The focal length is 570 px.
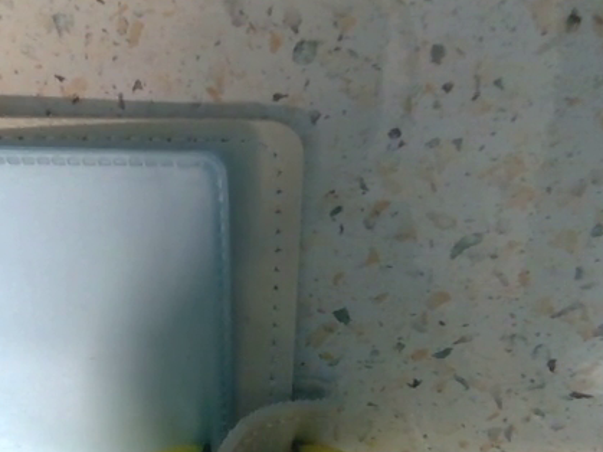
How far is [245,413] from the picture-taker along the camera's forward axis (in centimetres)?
9.1

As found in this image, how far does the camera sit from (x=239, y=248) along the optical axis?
8.4 cm

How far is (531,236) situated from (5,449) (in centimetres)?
9.3

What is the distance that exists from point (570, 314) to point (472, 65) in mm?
41

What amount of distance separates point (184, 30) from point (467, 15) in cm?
3.8

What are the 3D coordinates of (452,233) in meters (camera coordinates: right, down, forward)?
(0.022, 0.001, 0.087)

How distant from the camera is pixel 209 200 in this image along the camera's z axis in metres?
0.083

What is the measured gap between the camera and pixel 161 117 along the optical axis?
0.264 ft

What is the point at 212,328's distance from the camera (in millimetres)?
86

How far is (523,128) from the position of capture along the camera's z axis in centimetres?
8.3

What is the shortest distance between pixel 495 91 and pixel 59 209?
0.065 meters

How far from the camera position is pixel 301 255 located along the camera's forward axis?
8.7 cm

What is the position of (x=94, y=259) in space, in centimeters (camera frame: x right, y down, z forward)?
(-3.2, 0.5, 8.3)

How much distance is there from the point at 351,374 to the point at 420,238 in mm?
25

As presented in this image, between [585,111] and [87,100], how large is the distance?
70 millimetres

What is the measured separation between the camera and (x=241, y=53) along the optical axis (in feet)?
0.259

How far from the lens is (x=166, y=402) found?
8.9 cm

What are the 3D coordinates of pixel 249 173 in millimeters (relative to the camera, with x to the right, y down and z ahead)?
(-8, -8, 83)
